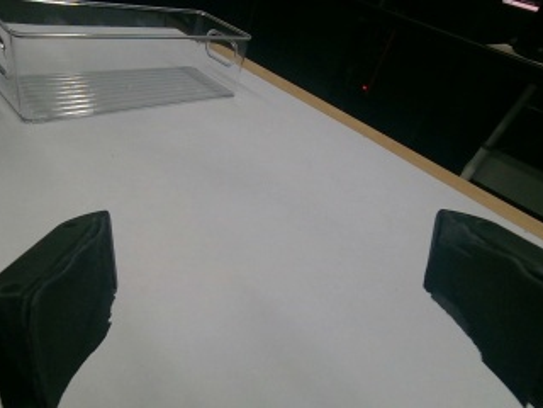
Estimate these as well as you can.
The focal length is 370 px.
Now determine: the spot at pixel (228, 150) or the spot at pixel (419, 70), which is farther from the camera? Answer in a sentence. Checking the spot at pixel (228, 150) against the spot at pixel (419, 70), the farther from the camera turns out to be the spot at pixel (419, 70).
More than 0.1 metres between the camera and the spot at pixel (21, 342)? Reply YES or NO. NO.
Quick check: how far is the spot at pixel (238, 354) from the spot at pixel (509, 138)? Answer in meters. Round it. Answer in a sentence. A straight line from the spot at pixel (238, 354) to the spot at pixel (509, 138) would be 1.67 metres long.
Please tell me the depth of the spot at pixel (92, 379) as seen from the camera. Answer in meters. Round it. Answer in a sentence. From the viewpoint of this photo, the spot at pixel (92, 379) is 0.16 metres away.
